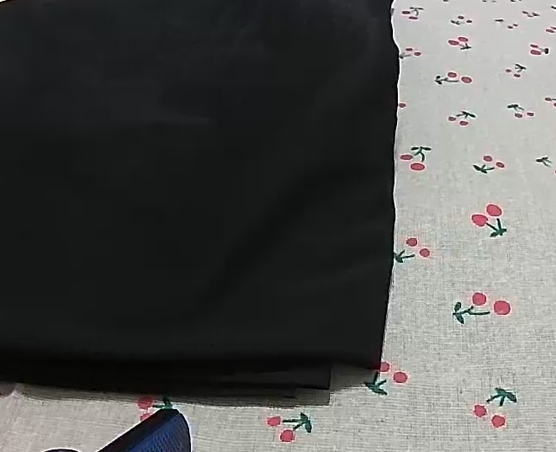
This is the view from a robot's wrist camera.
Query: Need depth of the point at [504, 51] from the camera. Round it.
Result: 31cm
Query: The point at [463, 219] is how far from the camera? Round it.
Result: 21cm
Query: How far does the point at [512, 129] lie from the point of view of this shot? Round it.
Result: 26cm
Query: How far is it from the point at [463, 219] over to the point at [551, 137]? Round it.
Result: 7cm
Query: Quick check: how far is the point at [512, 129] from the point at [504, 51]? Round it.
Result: 8cm
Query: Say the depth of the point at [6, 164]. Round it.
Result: 23cm
